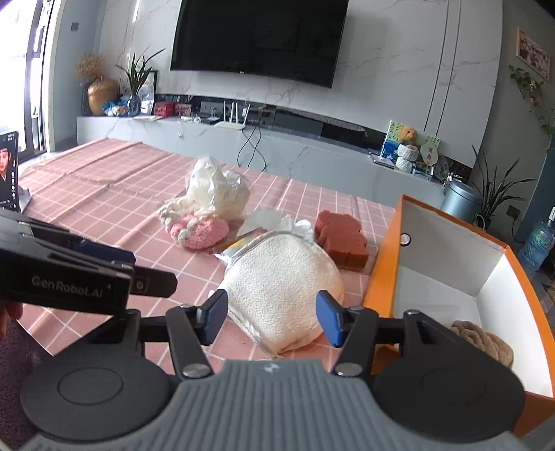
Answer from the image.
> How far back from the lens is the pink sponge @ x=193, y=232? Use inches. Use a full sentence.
From where the picture was taken, the pink sponge @ x=193, y=232 is about 13.4 in away.
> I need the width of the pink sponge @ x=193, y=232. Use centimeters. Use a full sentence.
To fit around the pink sponge @ x=193, y=232, the fingers should spread 4.4 cm.
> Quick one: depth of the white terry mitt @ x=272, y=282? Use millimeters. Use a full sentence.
The z-distance from the camera to the white terry mitt @ x=272, y=282 is 268 mm.
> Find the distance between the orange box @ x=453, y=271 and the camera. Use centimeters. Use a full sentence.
The estimated depth of the orange box @ x=453, y=271 from the camera is 35.4 cm.
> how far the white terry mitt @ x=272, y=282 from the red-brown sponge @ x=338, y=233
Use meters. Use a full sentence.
The distance separating the white terry mitt @ x=272, y=282 and the red-brown sponge @ x=338, y=233 is roughly 0.161 m.
